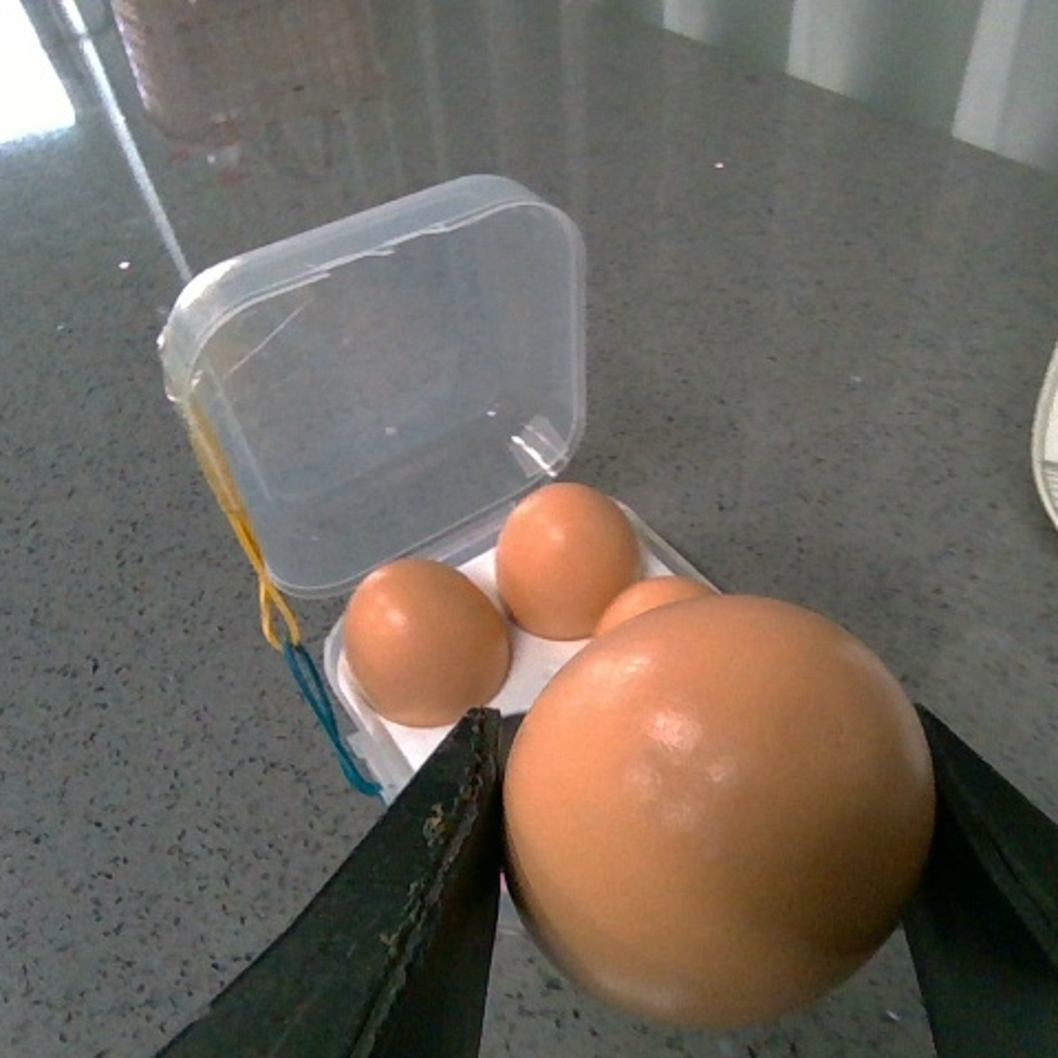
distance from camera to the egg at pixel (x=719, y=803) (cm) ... 7.4
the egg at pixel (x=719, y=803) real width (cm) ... 4.2
